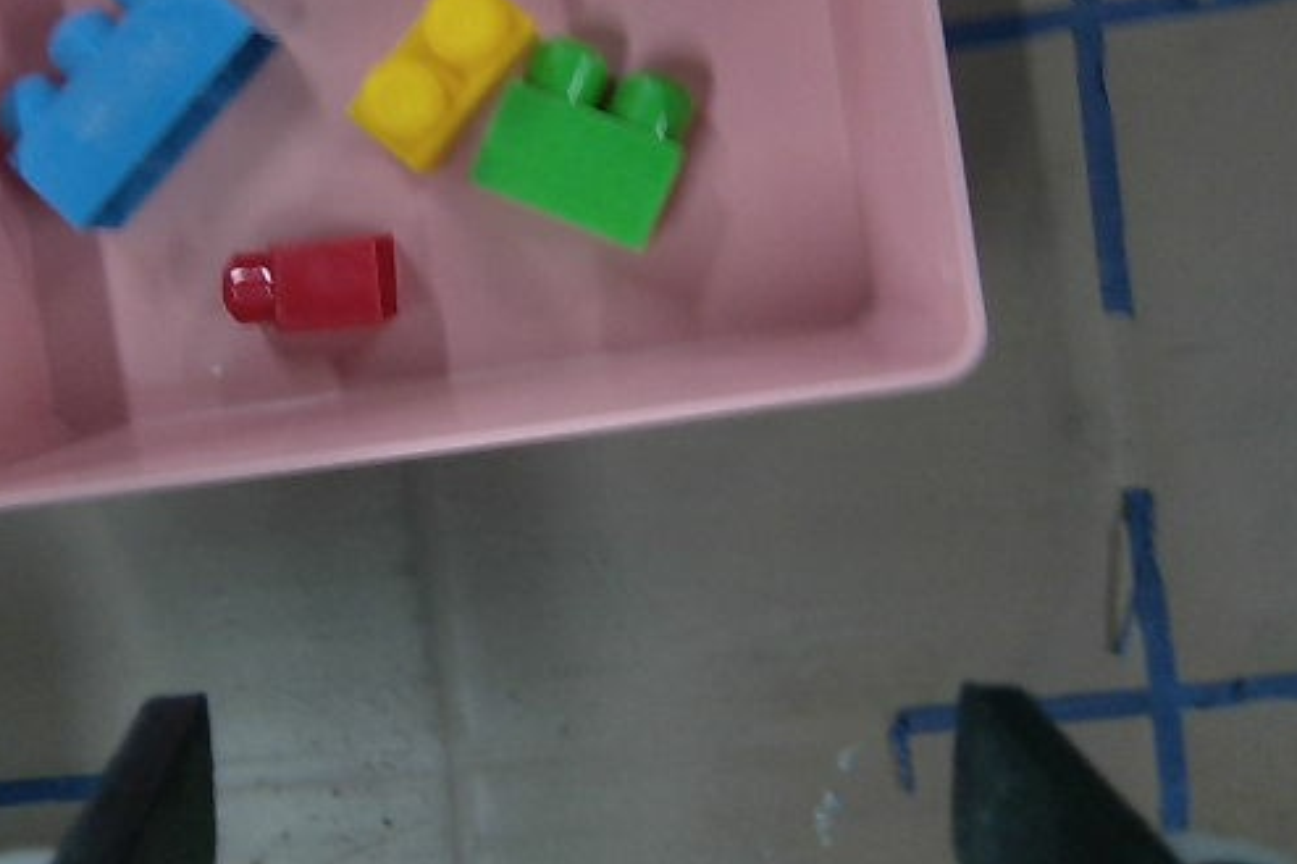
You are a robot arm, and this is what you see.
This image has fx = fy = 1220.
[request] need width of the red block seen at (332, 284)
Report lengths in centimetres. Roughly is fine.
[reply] 3 centimetres
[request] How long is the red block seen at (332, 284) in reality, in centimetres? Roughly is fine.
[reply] 6 centimetres
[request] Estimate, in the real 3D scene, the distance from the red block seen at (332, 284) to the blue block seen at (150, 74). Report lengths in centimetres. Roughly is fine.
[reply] 9 centimetres
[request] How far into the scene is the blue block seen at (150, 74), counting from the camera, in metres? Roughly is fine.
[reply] 0.41 metres
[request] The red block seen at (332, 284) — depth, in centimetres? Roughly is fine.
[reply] 41 centimetres
